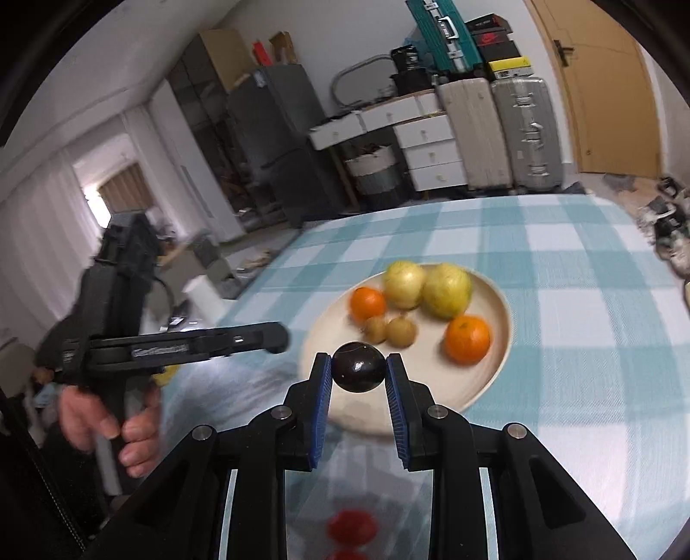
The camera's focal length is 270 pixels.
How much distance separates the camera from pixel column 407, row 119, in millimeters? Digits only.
1322
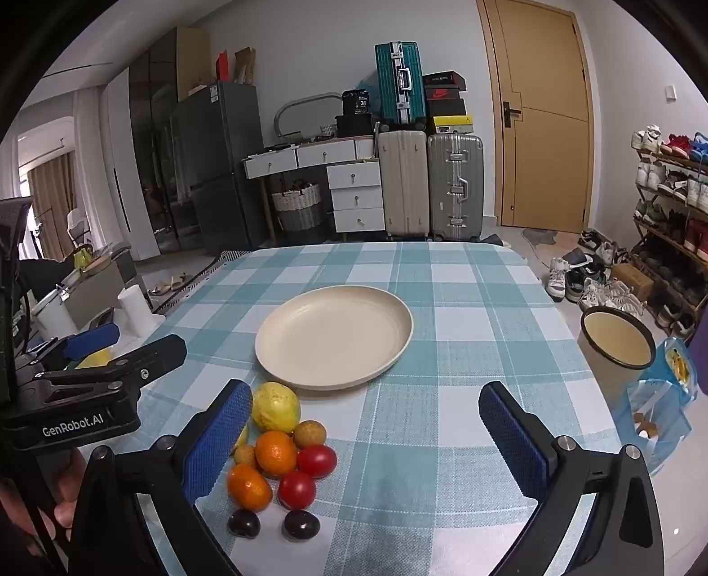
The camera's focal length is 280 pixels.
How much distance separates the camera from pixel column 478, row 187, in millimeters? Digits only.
1494
